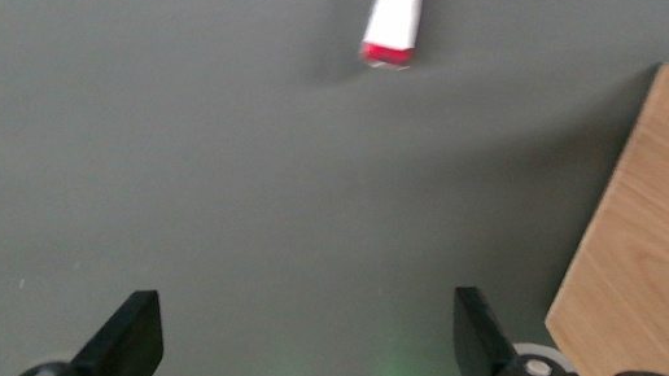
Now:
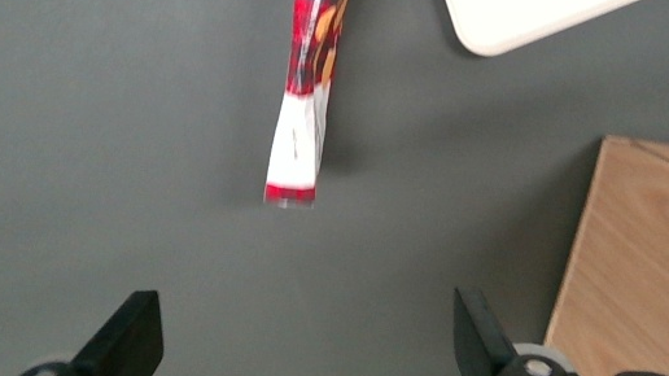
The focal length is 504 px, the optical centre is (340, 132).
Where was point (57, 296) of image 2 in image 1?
[147, 145]
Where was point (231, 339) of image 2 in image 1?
[293, 208]
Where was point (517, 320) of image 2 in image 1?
[554, 229]
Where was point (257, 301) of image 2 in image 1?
[322, 175]
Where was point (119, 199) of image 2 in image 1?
[217, 61]
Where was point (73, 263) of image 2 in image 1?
[166, 117]
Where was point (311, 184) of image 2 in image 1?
[405, 48]
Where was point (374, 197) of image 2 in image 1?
[443, 92]
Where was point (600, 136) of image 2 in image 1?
[658, 62]
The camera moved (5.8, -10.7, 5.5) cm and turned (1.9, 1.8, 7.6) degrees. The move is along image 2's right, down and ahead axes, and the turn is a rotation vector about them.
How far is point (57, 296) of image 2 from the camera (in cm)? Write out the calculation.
Match in image 1: (147, 145)
Lens distortion: small
Corrected for the turn = (147, 145) rotated by (-1.9, -1.8, -7.6) degrees = (133, 189)
Parallax in y = 189 - 296 = -107 px
Pixels from centre = 189 - 132 = 57 px
Depth = (focal length * move down - pixels from centre * move ahead) / parallax = (504 * (-10.7) - 57 * 5.5) / (-107) = (-5392.8 - 313.5) / (-107) = -5706.3 / (-107) = 53.3 cm
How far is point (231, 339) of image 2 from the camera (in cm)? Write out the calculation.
Match in image 1: (293, 208)
Lens distortion: small
Corrected for the turn = (293, 208) rotated by (-1.9, -1.8, -7.6) degrees = (288, 232)
Parallax in y = 232 - 339 = -107 px
Pixels from centre = 232 - 132 = 100 px
Depth = (focal length * move down - pixels from centre * move ahead) / parallax = (504 * (-10.7) - 100 * 5.5) / (-107) = (-5392.8 - 550) / (-107) = -5942.8 / (-107) = 55.5 cm
